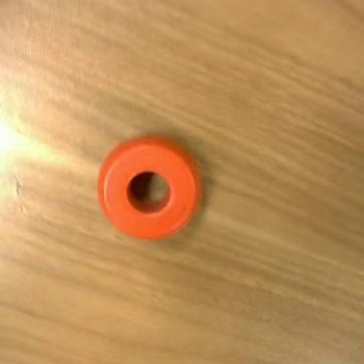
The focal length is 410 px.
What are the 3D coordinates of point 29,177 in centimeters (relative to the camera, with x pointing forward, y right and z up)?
(17.9, -6.8, 0.2)

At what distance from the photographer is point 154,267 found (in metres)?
0.188

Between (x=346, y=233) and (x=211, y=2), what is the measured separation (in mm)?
121

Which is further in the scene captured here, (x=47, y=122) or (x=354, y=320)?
(x=354, y=320)

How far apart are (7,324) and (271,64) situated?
171 millimetres

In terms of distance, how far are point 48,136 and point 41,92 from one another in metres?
0.019

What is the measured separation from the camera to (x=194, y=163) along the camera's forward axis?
168 millimetres

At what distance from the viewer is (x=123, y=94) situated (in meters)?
0.175

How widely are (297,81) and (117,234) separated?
10.6 centimetres

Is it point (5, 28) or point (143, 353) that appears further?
point (143, 353)

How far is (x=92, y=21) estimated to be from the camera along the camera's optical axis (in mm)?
170

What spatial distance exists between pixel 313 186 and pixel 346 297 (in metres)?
0.057

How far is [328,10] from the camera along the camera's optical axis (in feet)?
0.570

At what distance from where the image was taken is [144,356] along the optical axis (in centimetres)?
19.5

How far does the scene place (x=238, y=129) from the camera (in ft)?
0.590

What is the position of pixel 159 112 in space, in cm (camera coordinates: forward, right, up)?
(17.7, -1.0, 3.0)

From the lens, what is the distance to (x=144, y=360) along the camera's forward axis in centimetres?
19.5

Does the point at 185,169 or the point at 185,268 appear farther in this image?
the point at 185,268

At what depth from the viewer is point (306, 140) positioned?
182mm

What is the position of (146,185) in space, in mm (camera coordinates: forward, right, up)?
(176, -16, -2)
